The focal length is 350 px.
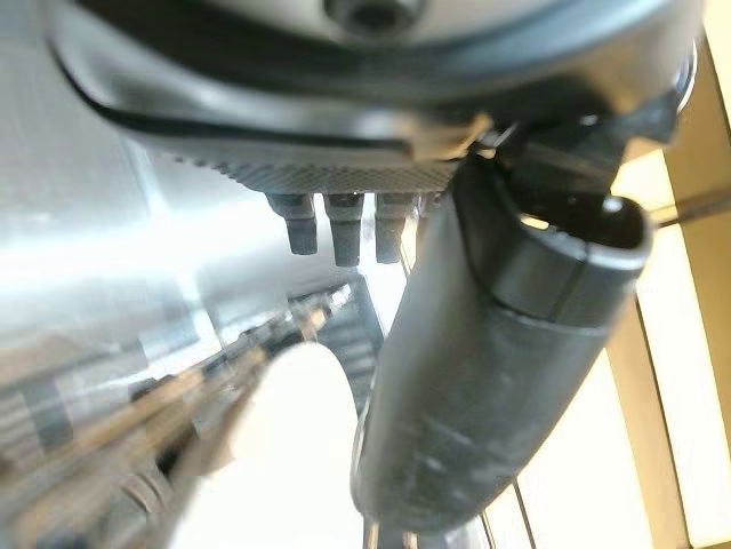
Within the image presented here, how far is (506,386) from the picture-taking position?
0.060 metres

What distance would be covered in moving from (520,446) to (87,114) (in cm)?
51.6

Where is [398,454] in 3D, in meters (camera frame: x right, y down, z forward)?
(0.004, 0.037, 0.078)

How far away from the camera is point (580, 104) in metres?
0.048

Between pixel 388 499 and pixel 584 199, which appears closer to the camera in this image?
pixel 584 199

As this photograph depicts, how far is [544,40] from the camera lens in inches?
1.60

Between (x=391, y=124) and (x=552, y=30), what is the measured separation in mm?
22

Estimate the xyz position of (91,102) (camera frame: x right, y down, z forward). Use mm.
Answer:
(-42, -27, 51)

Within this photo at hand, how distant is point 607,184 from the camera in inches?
2.16

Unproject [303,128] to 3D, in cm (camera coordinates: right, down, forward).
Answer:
(-1.2, -2.4, 5.2)

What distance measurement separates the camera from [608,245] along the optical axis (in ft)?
0.172

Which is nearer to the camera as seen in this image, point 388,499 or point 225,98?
point 225,98

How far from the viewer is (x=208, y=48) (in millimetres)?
42

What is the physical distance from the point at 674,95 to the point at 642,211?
0.018 m

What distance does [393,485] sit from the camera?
8.3 cm

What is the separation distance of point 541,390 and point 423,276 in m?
0.028

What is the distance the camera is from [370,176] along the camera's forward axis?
78 millimetres

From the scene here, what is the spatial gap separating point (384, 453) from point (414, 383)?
0.077 feet

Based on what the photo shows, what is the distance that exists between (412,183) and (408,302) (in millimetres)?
29

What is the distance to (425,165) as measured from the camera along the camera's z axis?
71mm
